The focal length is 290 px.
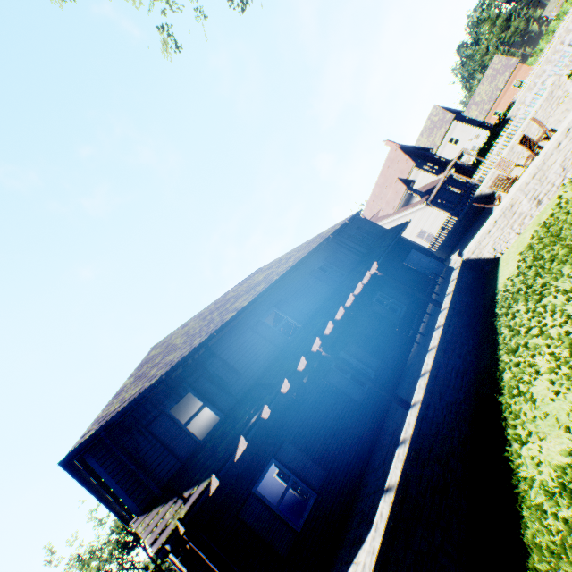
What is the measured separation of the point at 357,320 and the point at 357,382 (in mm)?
3110

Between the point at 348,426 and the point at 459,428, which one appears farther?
the point at 348,426

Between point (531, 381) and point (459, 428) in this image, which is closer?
point (531, 381)

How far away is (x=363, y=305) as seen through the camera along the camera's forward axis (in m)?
14.4

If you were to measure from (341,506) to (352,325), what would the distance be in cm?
695

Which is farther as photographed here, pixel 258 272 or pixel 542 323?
pixel 258 272

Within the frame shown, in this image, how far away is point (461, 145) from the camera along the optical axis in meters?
45.0

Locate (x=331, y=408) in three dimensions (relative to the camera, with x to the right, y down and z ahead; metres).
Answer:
(1.60, 4.36, 10.14)

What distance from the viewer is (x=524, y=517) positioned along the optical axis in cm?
339

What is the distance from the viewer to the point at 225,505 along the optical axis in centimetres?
756

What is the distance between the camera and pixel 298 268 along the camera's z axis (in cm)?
1554

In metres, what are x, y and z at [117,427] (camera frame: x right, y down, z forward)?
(-4.95, 4.16, 8.40)

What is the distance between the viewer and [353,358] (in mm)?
11898

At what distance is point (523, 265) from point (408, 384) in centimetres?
520

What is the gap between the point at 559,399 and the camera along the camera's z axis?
150 inches

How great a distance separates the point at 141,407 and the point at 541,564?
30.7 ft

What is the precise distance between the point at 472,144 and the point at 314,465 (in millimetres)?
52871

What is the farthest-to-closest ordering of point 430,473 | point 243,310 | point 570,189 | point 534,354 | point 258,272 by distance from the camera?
point 258,272, point 243,310, point 570,189, point 534,354, point 430,473

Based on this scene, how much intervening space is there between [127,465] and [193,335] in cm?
559

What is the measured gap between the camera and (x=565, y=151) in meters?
6.95

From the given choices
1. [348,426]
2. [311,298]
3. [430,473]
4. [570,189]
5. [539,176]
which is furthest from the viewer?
[311,298]

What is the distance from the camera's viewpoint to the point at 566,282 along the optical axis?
491cm

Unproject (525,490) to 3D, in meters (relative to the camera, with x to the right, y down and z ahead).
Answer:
(3.00, 2.56, 3.59)
